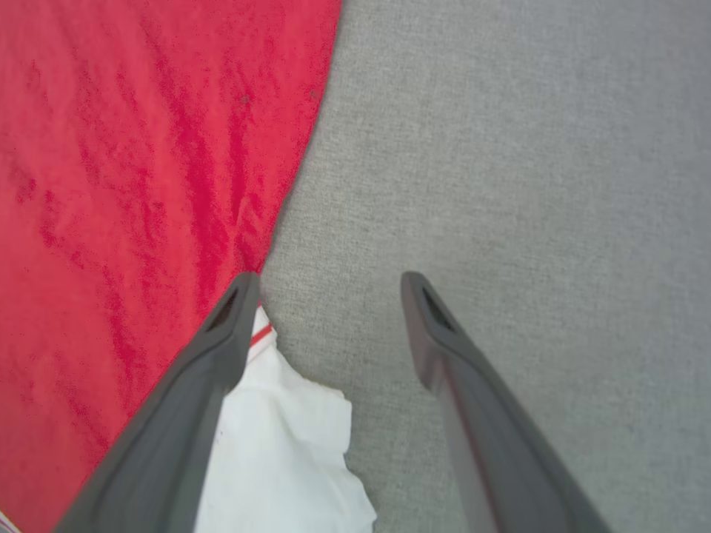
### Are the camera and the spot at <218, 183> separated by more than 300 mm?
Nope

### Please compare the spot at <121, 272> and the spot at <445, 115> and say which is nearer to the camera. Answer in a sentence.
Pretty sure it's the spot at <121, 272>.

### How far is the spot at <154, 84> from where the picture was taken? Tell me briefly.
Close to 211 mm.

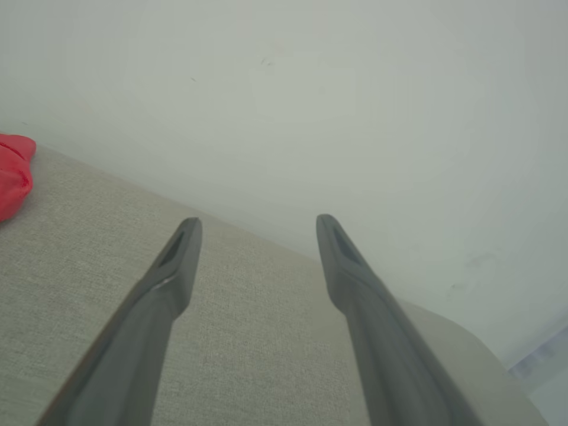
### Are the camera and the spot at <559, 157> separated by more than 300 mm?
Yep

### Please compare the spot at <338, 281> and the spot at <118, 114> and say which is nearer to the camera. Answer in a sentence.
Pretty sure it's the spot at <338, 281>.

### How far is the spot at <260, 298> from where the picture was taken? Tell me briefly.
Close to 356 mm.

